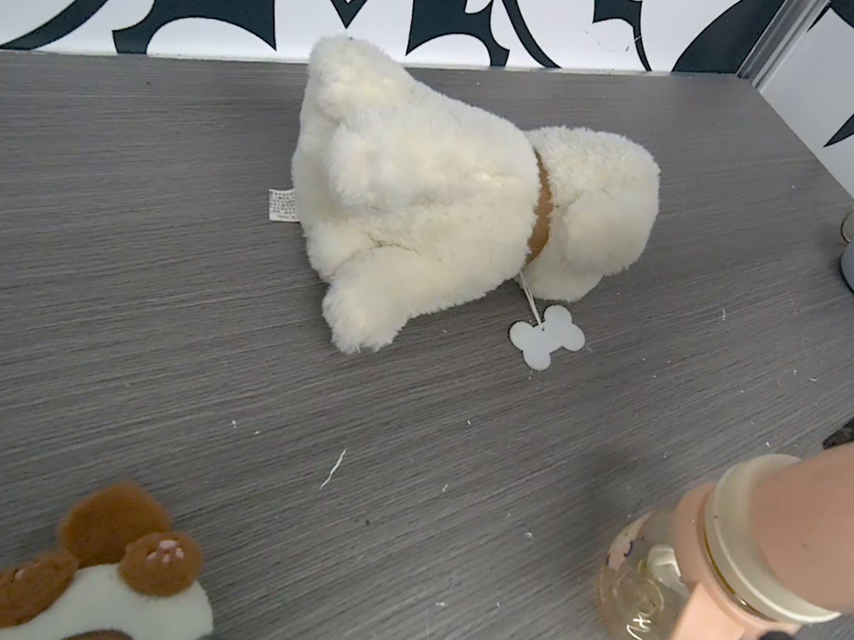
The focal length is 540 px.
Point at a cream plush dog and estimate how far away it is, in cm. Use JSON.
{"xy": [444, 199], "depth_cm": 28.8}
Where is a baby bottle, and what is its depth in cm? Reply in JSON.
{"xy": [796, 542], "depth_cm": 17.3}
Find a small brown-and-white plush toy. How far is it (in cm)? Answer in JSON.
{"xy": [92, 614], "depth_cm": 19.2}
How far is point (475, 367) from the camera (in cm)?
34.7
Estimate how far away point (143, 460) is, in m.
0.259
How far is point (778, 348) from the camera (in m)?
0.456
